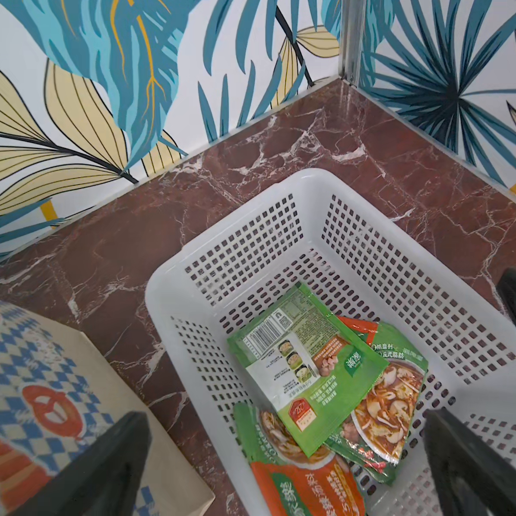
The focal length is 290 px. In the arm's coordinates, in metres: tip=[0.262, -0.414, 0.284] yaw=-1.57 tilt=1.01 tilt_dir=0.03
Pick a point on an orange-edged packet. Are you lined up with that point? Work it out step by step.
Orange-edged packet: at (307, 486)
Going straight down, the gripper lands at: (298, 437)
Error right in the picture ≈ 0.007 m
Error up in the picture ≈ -0.036 m
Picture right, in the arm's axes = (cos(yaw), sin(yaw)) = (cos(-1.57), sin(-1.57)) = (0.001, -1.000)
Picture up, in the arm's axes = (-sin(yaw), cos(yaw)) = (1.000, 0.001)
Move = error right × picture right + error up × picture up = 0.007 × (0.001, -1.000) + (-0.036) × (1.000, 0.001) = (-0.036, -0.007) m
New position = tip + move = (0.262, -0.414) + (-0.036, -0.007) = (0.226, -0.421) m
Distance to move = √((-0.036)² + (-0.007)²) = 0.037 m
Lined up (within 0.02 m)? 0.037 ≥ 0.02, so no
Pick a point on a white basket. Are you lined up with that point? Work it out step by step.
White basket: at (310, 234)
Going straight down, the gripper lands at: (298, 437)
Error right in the picture ≈ 0.024 m
Error up in the picture ≈ 0.248 m
Picture right, in the arm's axes = (cos(yaw), sin(yaw)) = (cos(-1.57), sin(-1.57)) = (0.001, -1.000)
Picture up, in the arm's axes = (-sin(yaw), cos(yaw)) = (1.000, 0.001)
Move = error right × picture right + error up × picture up = 0.024 × (0.001, -1.000) + 0.248 × (1.000, 0.001) = (0.248, -0.024) m
New position = tip + move = (0.262, -0.414) + (0.248, -0.024) = (0.510, -0.438) m
Distance to move = √(0.248² + (-0.024)²) = 0.249 m
Lined up (within 0.02 m)? 0.249 ≥ 0.02, so no
